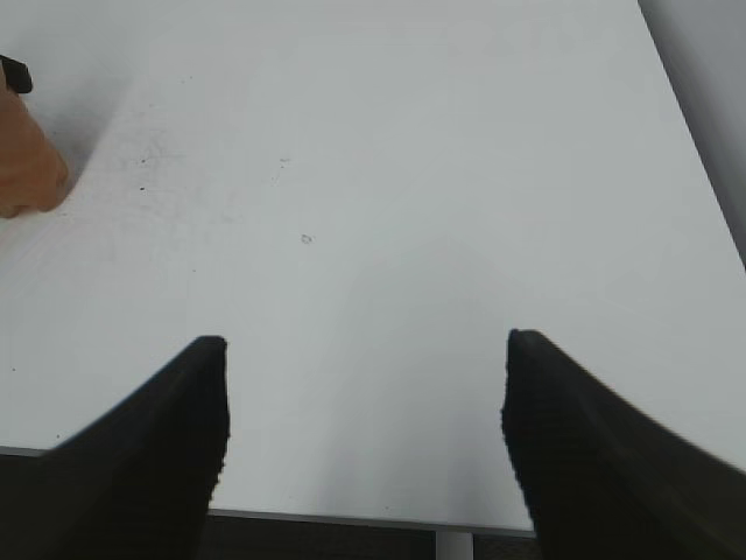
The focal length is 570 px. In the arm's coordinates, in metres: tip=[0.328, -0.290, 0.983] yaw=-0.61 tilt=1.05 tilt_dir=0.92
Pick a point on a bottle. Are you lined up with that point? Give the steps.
Bottle: at (26, 163)
Where the gripper would land if lowered vertically: (336, 553)
Offset right in the image ~ -0.211 m
Offset up in the image ~ 0.232 m
Image right, in the arm's axes = (cos(yaw), sin(yaw)) = (cos(-0.61), sin(-0.61)) = (0.820, -0.573)
Image up, in the arm's axes = (-sin(yaw), cos(yaw)) = (0.573, 0.820)
Move = offset right * image right + offset up * image up = -0.211 * (0.820, -0.573) + 0.232 * (0.573, 0.820) = (-0.040, 0.311) m
New position = tip + move = (0.328, -0.290) + (-0.040, 0.311) = (0.288, 0.021) m
Distance to move = sqrt((-0.040)**2 + 0.311**2) = 0.314 m
Lined up (within 0.02 m)? 0.314 >= 0.02, so no
